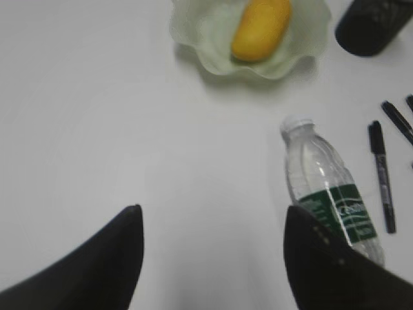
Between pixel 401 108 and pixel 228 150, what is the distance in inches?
9.61

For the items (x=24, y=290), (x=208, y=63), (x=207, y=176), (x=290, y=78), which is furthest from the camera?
(x=290, y=78)

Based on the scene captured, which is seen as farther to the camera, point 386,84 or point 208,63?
point 386,84

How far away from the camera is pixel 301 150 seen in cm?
35.3

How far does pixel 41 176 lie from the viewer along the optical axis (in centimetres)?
34.6

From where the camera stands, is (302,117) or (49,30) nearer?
(302,117)

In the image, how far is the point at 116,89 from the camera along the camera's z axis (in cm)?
40.4

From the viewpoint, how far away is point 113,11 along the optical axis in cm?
46.6

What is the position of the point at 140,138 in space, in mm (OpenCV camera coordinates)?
(-77, -6, 376)

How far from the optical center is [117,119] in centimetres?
38.5

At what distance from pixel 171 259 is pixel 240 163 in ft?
0.42

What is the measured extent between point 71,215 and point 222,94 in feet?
0.74

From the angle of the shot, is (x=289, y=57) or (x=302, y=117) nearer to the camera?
(x=302, y=117)

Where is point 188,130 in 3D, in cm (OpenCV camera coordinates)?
(-2.2, -1.6, 38.6)

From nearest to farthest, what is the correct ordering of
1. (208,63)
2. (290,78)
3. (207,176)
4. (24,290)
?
(24,290)
(207,176)
(208,63)
(290,78)

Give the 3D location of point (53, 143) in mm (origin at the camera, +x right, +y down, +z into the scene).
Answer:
(-174, -1, 365)

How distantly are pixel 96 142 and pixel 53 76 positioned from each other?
0.11 meters

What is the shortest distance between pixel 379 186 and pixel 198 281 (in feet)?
0.77

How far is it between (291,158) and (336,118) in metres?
0.10

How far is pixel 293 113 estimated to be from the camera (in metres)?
0.41

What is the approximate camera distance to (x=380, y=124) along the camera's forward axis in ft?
1.35

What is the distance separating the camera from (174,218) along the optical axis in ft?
1.11

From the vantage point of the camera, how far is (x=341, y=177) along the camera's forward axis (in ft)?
1.04
